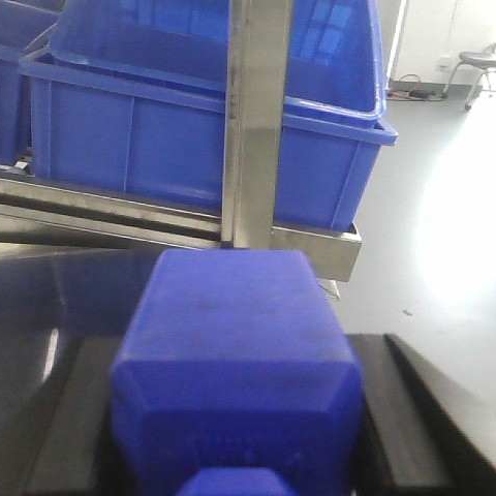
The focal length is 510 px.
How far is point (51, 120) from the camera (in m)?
0.65
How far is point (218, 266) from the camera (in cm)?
12.3
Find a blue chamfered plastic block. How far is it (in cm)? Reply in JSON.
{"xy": [237, 372], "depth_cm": 8.0}
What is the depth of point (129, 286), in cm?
56.3
